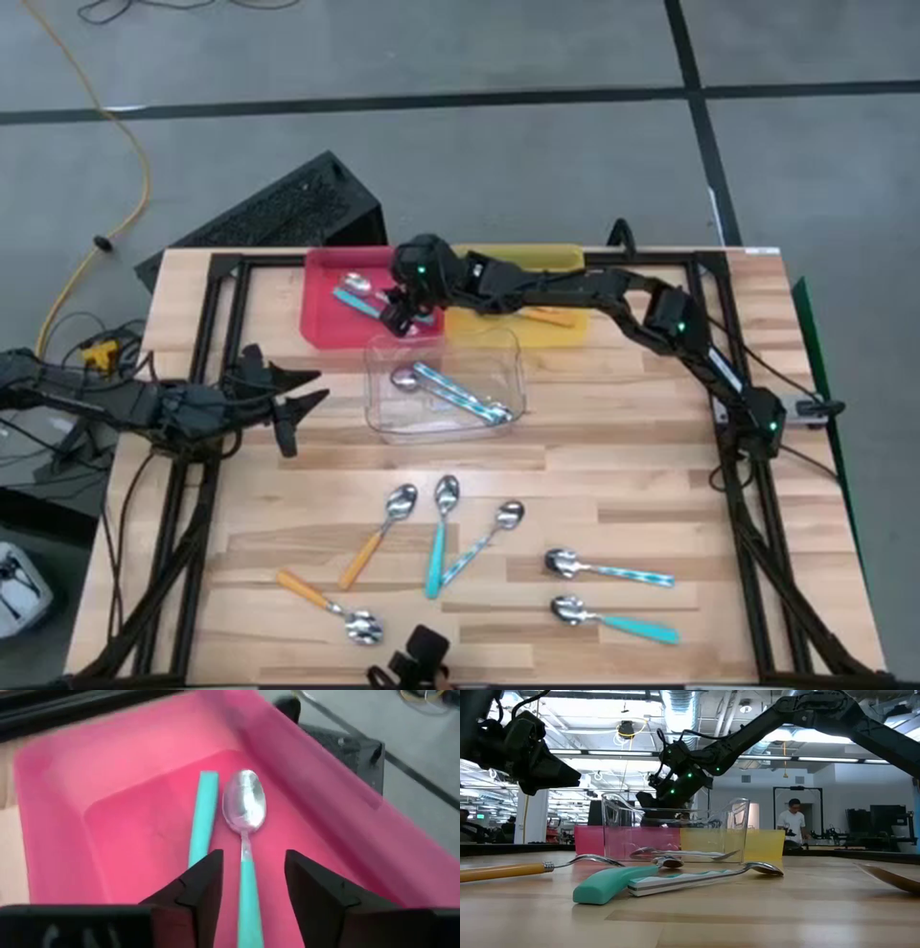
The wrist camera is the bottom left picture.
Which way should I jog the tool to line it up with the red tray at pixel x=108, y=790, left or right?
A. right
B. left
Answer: B.
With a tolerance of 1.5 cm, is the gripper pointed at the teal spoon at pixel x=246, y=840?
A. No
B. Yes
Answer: A.
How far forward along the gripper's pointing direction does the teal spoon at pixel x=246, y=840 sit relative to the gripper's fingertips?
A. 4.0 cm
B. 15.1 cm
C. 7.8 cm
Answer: C.
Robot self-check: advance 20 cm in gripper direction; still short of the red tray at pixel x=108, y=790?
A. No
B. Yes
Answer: A.
